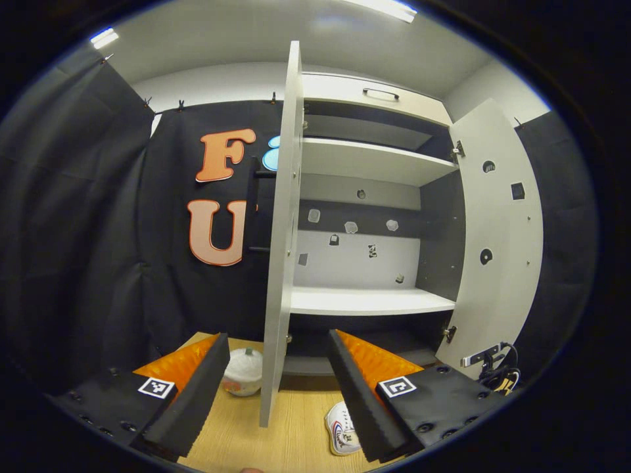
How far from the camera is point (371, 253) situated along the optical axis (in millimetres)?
727

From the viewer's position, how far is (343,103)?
1.653ft

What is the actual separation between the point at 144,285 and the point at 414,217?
1.165 m

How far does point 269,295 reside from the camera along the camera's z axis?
0.188m

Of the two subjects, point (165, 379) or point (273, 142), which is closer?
point (165, 379)

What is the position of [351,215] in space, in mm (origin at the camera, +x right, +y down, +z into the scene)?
(125, -80, 715)

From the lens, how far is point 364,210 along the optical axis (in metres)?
0.721

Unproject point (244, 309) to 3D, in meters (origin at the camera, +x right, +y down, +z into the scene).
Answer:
(-0.291, 0.350, 0.799)

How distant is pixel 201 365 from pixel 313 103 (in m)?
0.685

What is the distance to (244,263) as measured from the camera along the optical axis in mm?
801

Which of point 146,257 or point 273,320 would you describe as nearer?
point 273,320

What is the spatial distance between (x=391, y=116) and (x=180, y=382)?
0.766 metres

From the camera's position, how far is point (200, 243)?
2.560 feet

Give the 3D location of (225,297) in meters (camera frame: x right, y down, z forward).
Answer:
(-0.370, 0.294, 0.792)

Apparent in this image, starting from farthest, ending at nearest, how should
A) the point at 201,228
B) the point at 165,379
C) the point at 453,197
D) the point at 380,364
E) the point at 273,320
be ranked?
the point at 201,228 > the point at 453,197 > the point at 273,320 > the point at 380,364 > the point at 165,379

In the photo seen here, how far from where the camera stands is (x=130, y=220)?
2.092ft

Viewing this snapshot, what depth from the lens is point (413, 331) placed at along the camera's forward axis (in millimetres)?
630

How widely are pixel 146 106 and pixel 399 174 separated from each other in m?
1.366

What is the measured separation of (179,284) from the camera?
767 millimetres

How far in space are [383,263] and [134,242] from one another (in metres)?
1.018

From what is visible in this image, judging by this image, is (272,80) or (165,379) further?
(272,80)

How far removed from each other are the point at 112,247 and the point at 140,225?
186 mm

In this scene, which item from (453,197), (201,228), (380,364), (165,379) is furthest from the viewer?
(201,228)
